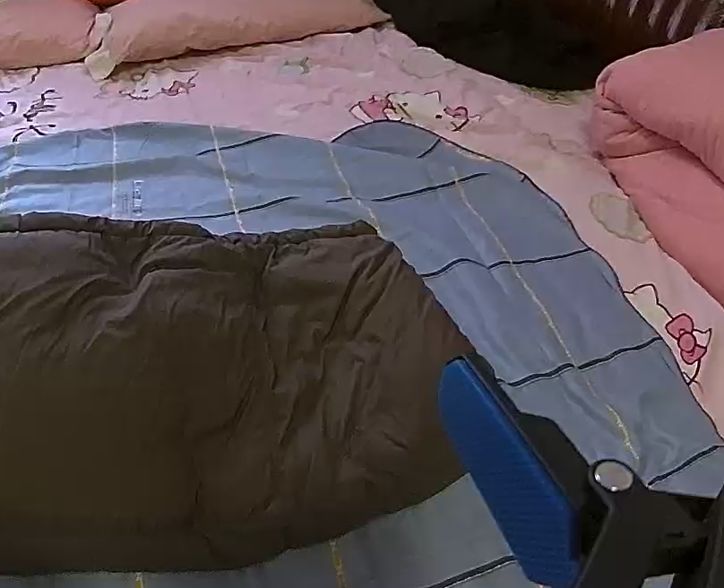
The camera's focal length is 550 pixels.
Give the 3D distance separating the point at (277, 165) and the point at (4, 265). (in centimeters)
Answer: roughly 46.7cm
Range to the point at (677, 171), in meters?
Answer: Around 0.727m.
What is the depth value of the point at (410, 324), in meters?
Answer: I'd say 0.419m.
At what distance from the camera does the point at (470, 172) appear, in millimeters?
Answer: Maybe 793mm.
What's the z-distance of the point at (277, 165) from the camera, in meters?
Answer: 0.751m, roughly.
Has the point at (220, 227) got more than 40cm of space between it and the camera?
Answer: yes
